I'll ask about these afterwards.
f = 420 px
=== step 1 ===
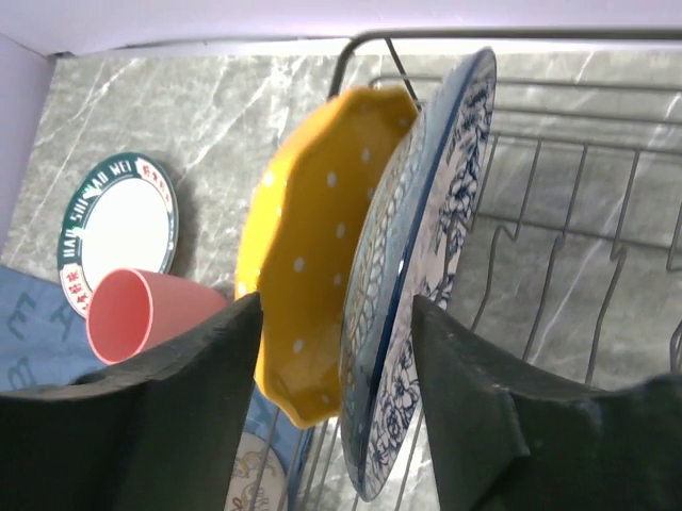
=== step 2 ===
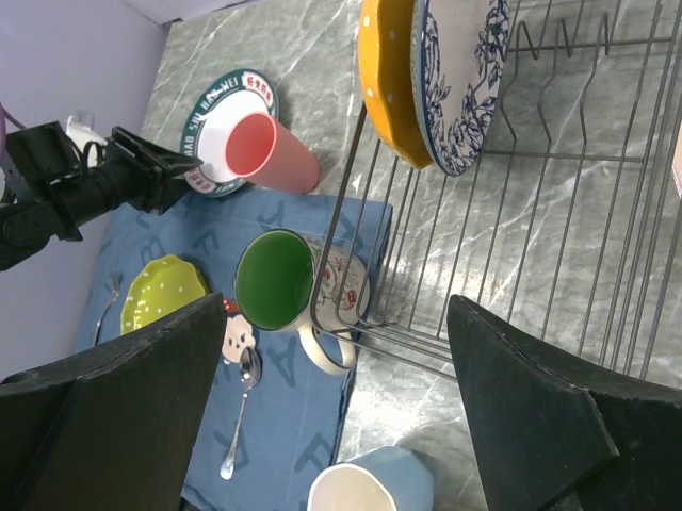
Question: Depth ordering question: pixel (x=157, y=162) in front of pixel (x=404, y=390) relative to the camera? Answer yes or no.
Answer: No.

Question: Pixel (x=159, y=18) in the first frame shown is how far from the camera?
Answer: 47.2 centimeters.

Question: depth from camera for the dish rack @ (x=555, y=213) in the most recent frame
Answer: 39.3 centimeters.

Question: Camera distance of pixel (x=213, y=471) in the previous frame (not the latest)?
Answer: 9.9 centimeters.

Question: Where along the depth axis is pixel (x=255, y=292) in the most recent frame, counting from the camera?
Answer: 44.5 centimeters.

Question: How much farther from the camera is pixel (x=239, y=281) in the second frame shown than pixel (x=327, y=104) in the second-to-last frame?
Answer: 24.0 centimeters.

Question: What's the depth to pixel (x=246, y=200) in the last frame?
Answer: 59.8 centimeters.

